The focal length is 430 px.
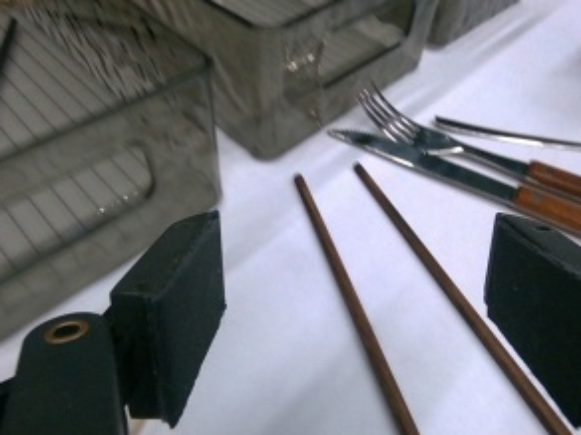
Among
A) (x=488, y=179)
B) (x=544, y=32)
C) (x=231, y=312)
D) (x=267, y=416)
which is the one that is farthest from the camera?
(x=544, y=32)

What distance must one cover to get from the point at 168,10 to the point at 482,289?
20.1 cm

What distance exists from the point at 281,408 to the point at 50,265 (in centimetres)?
10.0

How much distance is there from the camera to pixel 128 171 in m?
0.224

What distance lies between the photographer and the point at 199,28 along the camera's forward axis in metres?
0.202

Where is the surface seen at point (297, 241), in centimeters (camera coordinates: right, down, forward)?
(0.4, 1.1, 20.8)

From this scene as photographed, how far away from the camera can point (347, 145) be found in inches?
9.83

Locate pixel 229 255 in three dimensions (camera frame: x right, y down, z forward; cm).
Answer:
(-2.7, 1.7, 20.1)

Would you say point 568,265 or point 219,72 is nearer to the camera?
point 568,265

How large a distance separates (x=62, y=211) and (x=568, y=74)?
0.347 m

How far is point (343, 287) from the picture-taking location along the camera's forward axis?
191 mm

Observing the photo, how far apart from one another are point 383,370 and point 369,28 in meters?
0.257

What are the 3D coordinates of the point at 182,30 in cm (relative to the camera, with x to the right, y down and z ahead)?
(-5.3, -9.2, 21.5)

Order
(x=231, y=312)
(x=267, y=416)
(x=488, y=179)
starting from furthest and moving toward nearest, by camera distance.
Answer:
1. (x=488, y=179)
2. (x=231, y=312)
3. (x=267, y=416)

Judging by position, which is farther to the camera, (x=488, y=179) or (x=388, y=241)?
(x=488, y=179)

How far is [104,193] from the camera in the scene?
21.5 centimetres

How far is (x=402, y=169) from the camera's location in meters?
0.240

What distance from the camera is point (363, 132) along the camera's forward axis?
25.4cm

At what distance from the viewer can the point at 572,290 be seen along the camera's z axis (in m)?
0.072

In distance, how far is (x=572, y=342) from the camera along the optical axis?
72mm

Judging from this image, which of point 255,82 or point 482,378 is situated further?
point 255,82

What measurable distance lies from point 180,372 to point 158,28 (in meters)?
0.145

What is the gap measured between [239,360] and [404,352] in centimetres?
6.7
